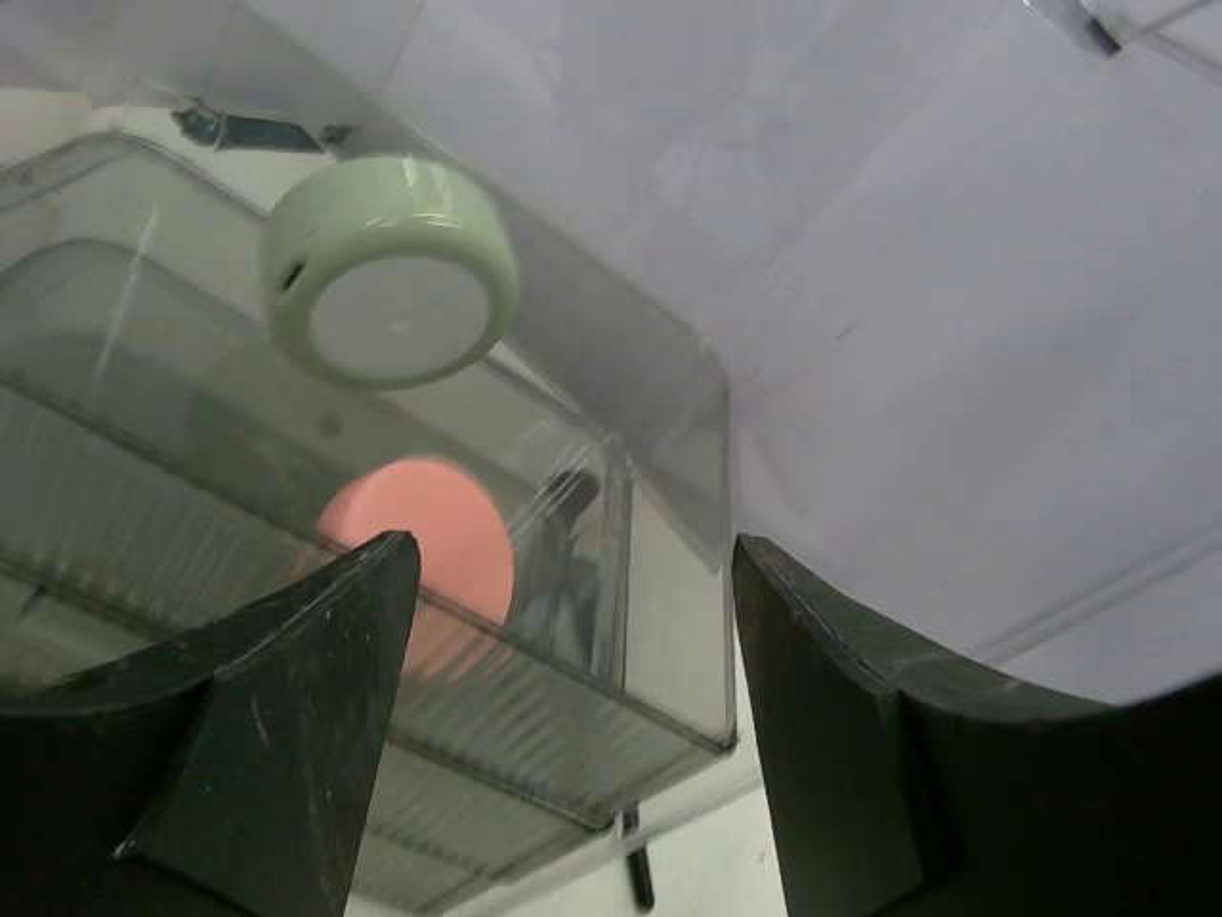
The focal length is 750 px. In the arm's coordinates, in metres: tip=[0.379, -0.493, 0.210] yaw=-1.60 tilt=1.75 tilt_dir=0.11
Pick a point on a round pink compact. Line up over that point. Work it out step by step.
Round pink compact: pixel (426, 497)
Spot straight below the gripper: (476, 645)
Offset right in the picture ≈ -0.016 m
Offset up in the picture ≈ 0.058 m
Picture right, in the arm's axes = (cos(yaw), sin(yaw)) = (cos(-1.60), sin(-1.60)) = (-0.029, -1.000)
Picture up, in the arm's axes = (-sin(yaw), cos(yaw)) = (1.000, -0.029)
Move = offset right · picture right + offset up · picture up = -0.016 · (-0.029, -1.000) + 0.058 · (1.000, -0.029) = (0.058, 0.014) m
Goal = tip + move = (0.379, -0.493) + (0.058, 0.014) = (0.437, -0.479) m
Length of the move = √(0.058² + 0.014²) = 0.060 m
Lined up before the move (within 0.02 m)? 0.060 ≥ 0.02, so no
